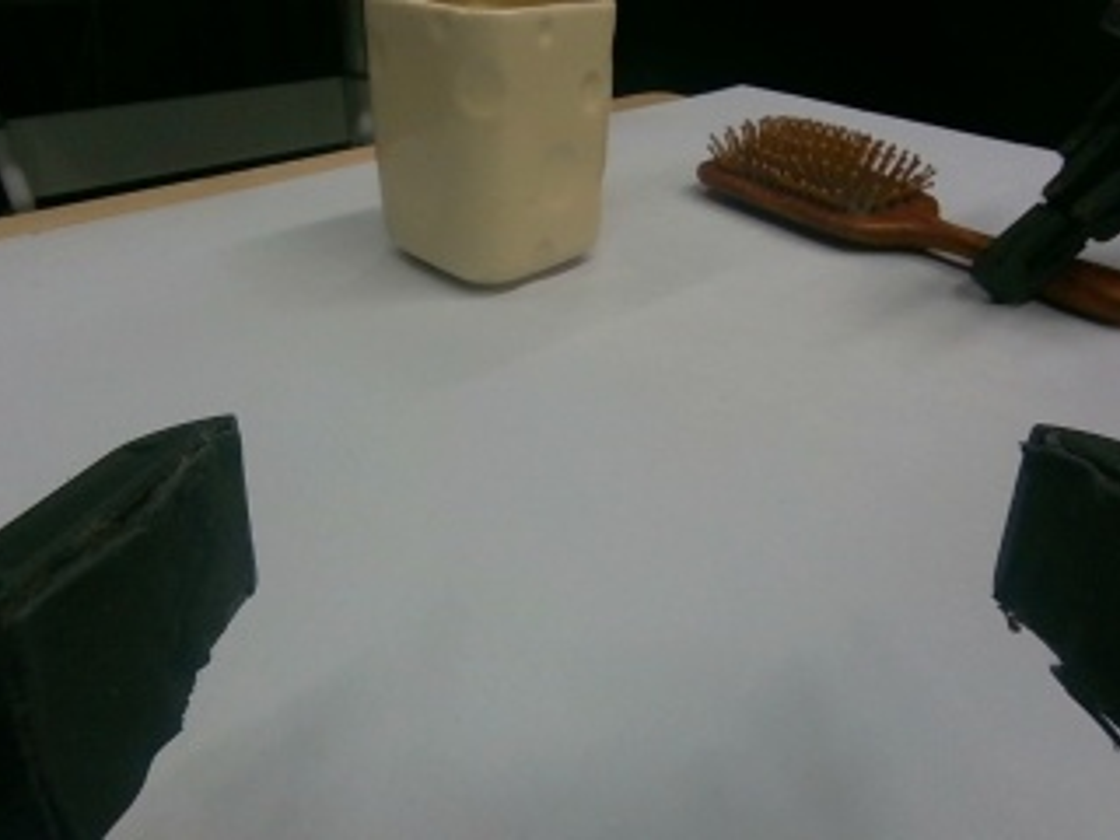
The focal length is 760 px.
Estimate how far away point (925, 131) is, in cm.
58.6
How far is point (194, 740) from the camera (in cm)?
15.8
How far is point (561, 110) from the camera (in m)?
0.306
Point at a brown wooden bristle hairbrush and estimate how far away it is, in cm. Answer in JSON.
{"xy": [796, 166], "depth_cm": 41.4}
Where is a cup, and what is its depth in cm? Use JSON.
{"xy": [488, 68], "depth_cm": 27.9}
